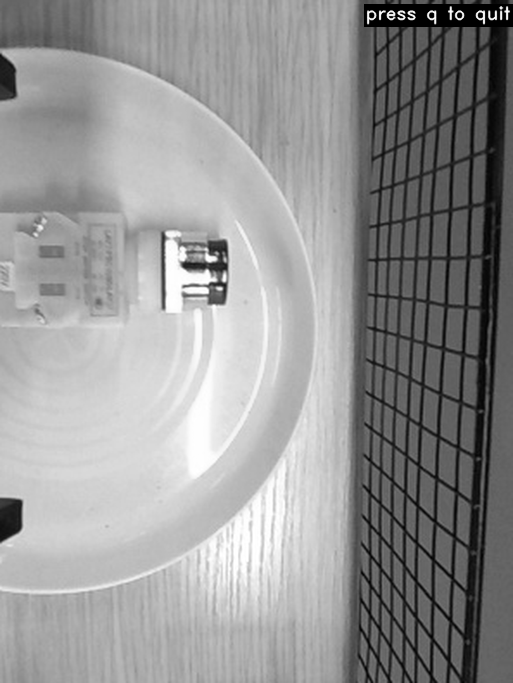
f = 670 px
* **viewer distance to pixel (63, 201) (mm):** 235
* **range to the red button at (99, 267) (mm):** 222
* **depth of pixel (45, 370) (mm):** 245
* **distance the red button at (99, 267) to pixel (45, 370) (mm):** 49
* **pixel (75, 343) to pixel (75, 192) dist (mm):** 54
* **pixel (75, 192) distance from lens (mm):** 236
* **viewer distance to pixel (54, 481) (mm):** 251
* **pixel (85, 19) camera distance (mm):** 237
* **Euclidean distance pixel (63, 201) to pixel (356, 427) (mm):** 141
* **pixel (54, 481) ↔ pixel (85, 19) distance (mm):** 168
